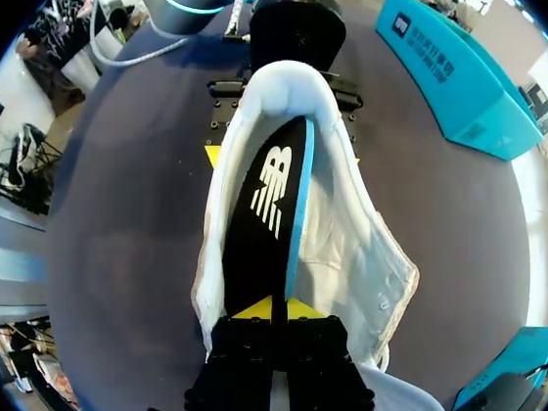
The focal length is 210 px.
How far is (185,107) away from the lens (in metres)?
0.223

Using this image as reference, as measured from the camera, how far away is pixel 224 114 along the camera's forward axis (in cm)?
14.7

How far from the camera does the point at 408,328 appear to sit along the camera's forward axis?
153 millimetres

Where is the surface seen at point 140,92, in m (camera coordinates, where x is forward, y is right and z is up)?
(0.237, -0.209, 0.181)

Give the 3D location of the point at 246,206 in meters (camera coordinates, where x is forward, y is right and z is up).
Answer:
(0.115, -0.016, -0.001)

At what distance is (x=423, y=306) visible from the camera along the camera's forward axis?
0.159 meters

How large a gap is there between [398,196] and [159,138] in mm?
280

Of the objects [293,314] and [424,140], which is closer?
[293,314]

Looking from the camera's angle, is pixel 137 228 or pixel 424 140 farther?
pixel 424 140

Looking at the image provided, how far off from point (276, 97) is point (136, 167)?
0.191 m

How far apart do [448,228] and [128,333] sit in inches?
15.25

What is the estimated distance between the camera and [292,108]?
0.337 feet

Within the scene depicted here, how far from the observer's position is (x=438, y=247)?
0.178 meters

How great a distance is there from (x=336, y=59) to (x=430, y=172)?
8.80 inches

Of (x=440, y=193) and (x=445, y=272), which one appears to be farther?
(x=440, y=193)

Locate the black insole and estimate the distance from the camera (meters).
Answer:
(267, 205), 0.108 meters

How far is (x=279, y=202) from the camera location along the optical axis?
4.13 inches

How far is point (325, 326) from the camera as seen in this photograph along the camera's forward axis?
0.076 metres
